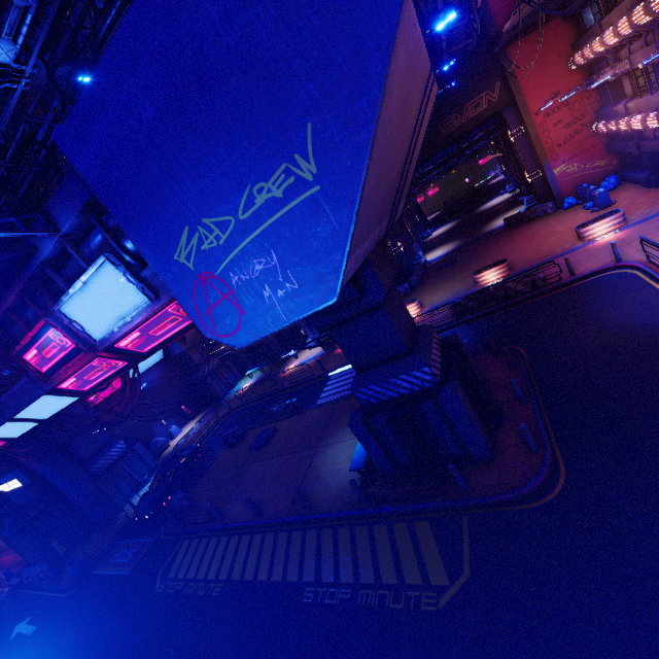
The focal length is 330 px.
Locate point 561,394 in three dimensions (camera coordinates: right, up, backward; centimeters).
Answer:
(798, -225, -1132)

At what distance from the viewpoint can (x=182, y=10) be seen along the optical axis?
5.34 metres

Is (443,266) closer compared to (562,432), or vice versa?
(562,432)

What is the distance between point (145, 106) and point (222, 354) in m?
33.8

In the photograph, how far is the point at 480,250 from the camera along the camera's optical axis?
96.2 feet

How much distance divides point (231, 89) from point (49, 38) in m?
4.29

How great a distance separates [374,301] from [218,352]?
3116 centimetres

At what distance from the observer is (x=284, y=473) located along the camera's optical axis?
16.3 meters

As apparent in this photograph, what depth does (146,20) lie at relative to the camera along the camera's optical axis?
220 inches

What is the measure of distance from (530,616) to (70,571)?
24.3 meters

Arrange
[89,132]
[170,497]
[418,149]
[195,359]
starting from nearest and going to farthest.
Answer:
[89,132], [418,149], [170,497], [195,359]

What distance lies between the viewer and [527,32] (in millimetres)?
23016

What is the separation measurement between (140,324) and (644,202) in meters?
27.4

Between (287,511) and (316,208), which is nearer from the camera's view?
(316,208)

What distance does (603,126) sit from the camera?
22.1 meters

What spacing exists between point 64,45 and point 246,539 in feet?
94.3

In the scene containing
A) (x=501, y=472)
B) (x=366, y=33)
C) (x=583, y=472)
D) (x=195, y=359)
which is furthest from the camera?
(x=195, y=359)

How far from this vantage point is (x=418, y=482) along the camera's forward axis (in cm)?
1127

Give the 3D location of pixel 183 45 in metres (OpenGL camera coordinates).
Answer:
(-2.47, 4.80, -5.58)

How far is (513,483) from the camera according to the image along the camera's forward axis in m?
9.38

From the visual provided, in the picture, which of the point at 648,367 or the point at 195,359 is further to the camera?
the point at 195,359

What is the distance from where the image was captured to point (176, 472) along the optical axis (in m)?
21.9

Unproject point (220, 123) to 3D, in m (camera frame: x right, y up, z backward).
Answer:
(-1.97, 3.74, -5.97)
